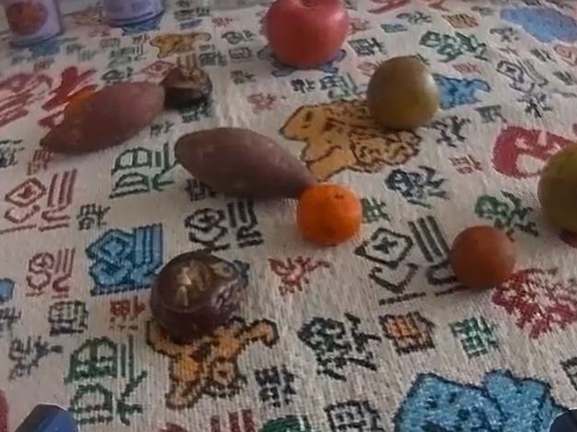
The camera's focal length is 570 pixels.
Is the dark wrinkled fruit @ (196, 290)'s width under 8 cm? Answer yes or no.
yes
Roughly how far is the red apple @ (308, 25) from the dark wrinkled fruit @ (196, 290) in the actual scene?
around 25.7 cm
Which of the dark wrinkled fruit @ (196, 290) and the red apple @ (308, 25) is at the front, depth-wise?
the dark wrinkled fruit
